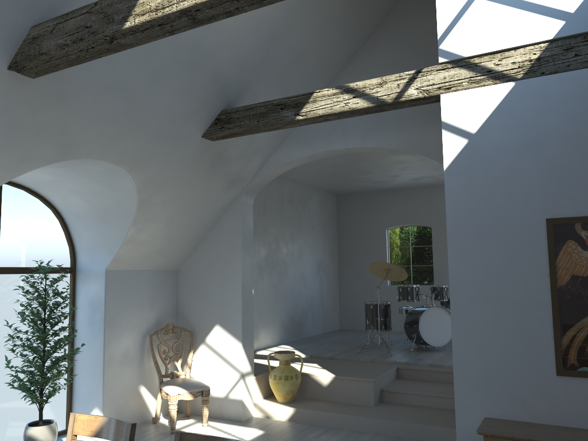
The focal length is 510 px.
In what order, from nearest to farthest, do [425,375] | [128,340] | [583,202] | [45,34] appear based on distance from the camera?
[45,34] → [583,202] → [128,340] → [425,375]

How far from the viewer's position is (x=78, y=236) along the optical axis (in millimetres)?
5825

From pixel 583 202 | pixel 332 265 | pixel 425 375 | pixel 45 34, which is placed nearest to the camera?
pixel 45 34

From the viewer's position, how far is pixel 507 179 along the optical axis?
143 inches

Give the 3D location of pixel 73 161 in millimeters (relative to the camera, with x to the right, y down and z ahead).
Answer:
(-1870, -503, 4312)

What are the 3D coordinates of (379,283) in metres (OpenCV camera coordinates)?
(1.80, 1.32, 10.71)

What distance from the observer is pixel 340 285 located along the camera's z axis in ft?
36.5

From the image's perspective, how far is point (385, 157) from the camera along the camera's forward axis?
7673 mm

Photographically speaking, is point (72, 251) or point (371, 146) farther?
point (72, 251)

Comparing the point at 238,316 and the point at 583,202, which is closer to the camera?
the point at 583,202

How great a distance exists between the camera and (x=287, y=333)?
9.08m

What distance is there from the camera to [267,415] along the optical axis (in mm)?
6165

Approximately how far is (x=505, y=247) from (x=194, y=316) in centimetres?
414

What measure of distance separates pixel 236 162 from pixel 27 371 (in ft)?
9.87

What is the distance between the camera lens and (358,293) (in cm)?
1092

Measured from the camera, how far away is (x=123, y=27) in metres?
2.82

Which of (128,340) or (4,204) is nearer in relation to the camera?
(4,204)

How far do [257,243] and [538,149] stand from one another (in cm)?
546

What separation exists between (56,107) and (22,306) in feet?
7.15

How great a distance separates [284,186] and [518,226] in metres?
6.06

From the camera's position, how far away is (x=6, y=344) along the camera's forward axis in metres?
4.98

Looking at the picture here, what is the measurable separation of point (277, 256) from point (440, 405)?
12.9 feet

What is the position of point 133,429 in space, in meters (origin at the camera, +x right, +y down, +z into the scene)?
(-0.80, 1.05, 2.55)
